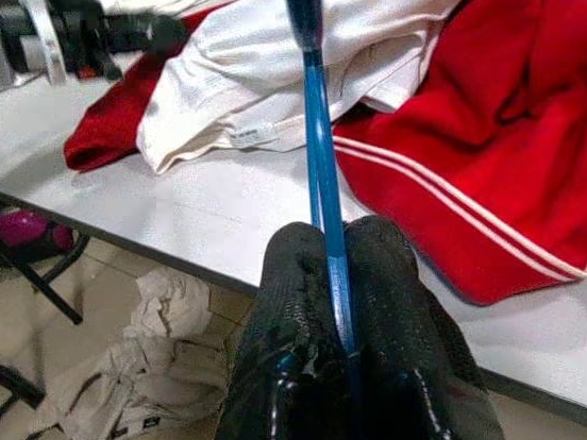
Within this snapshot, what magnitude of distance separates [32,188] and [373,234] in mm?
399

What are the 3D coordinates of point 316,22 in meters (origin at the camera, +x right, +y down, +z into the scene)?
(0.005, -0.047, 0.101)

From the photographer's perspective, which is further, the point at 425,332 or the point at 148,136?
the point at 148,136

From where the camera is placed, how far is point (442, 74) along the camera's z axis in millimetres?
258

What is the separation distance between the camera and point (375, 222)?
8.9 cm

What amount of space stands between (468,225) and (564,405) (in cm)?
7.8

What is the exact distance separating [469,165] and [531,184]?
4.4cm

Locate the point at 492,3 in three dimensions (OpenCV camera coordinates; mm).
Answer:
(110, -119, 230)

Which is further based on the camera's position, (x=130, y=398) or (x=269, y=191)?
(x=130, y=398)

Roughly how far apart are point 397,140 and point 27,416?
1.210 meters

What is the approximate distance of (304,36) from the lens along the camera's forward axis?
0.334 ft

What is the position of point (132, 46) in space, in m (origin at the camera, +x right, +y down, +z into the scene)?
(-0.123, -0.133, 0.331)

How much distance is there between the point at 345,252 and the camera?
0.270 ft

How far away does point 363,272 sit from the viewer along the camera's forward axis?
75 millimetres

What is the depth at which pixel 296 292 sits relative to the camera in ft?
0.221

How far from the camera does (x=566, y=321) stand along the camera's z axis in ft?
0.582

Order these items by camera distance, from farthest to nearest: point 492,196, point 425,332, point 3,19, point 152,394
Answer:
1. point 152,394
2. point 3,19
3. point 492,196
4. point 425,332

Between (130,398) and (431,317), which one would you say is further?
(130,398)

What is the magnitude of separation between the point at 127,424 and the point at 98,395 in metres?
0.091

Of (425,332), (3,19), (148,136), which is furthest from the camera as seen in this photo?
(148,136)

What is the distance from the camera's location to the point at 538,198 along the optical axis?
190mm

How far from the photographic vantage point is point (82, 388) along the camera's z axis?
99.3 cm

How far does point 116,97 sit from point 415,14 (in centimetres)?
25.4
